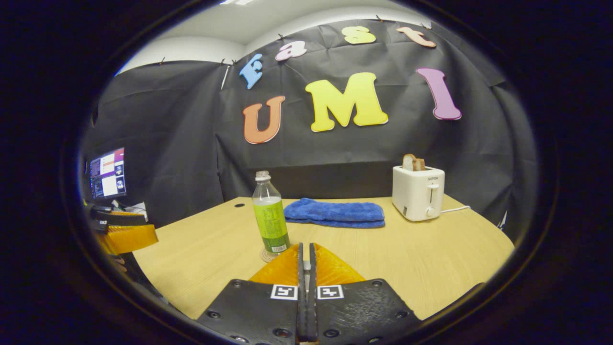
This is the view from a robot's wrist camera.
farther from viewpoint the spot at (324, 92) vs the bottle at (270, 215): The spot at (324, 92).
farther object (the spot at (301, 222) | the spot at (383, 171)): The spot at (383, 171).
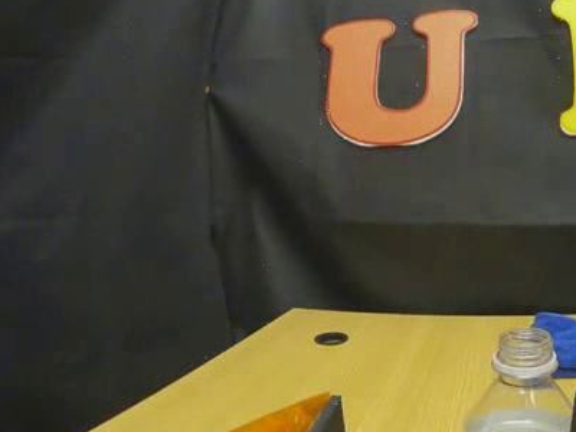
farther from viewpoint the spot at (547, 390) vs the spot at (547, 258): The spot at (547, 258).
farther object (the spot at (192, 72) | the spot at (118, 54)): The spot at (192, 72).
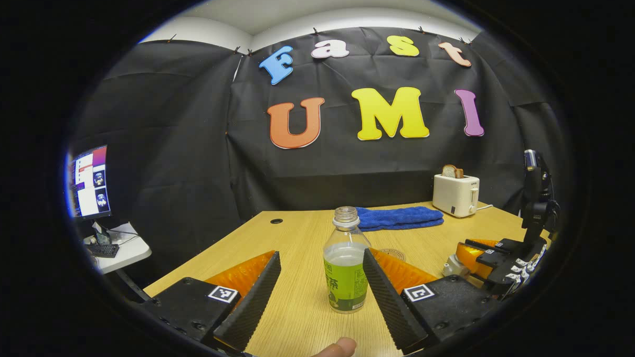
farther from viewpoint the spot at (282, 64) vs the wooden table at (299, 311): The spot at (282, 64).
farther object (the spot at (226, 174) | the spot at (332, 291)): The spot at (226, 174).
